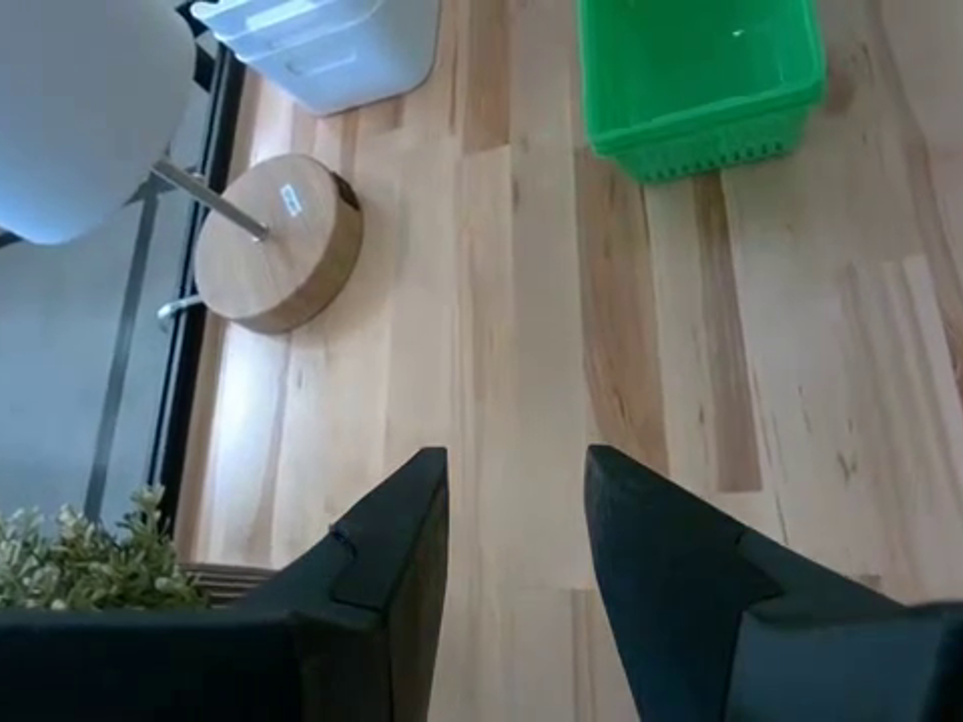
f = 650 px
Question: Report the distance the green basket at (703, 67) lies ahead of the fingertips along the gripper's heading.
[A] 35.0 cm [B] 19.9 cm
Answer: A

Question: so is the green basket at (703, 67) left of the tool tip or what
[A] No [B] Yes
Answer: A

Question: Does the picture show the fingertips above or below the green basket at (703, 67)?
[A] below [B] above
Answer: A

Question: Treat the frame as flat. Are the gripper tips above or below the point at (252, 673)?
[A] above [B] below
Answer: A

